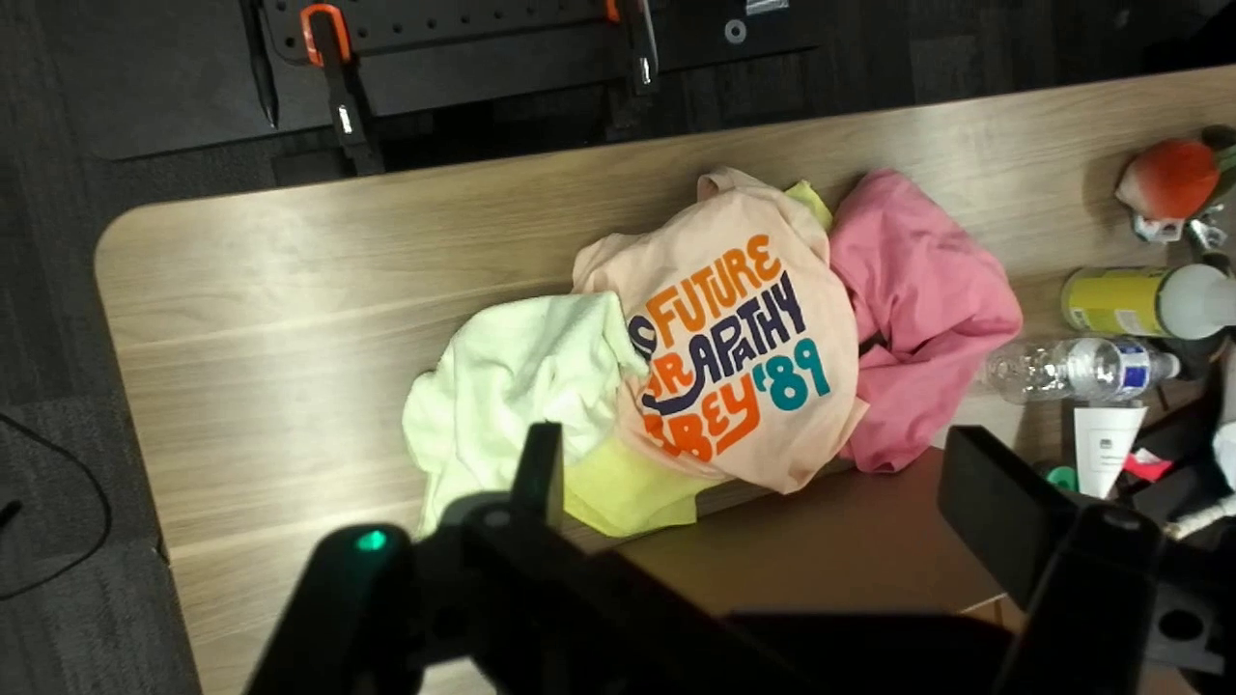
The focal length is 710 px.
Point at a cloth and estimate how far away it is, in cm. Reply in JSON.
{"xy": [938, 312], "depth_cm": 66.3}
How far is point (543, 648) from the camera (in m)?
0.097
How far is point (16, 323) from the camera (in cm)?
119.9
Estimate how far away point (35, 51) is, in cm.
117.2
